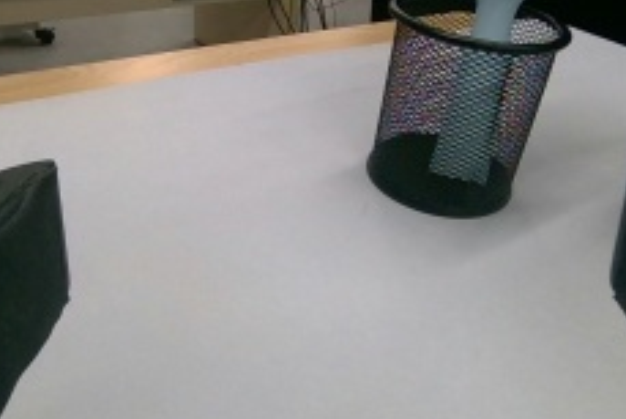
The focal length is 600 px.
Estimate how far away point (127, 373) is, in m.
0.212
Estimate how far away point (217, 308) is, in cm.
24.4
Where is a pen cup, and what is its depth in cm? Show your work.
Location: (463, 83)
Endpoints: (385, 85), (527, 125)
Size in pixels = √((527 − 385)² + (125 − 85)²) = 148 px
Actual size ≈ 7.3 cm
Depth = focal length × actual size ÷ size in pixels = 600 × 7.3 ÷ 148 = 29.6 cm
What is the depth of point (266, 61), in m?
0.490
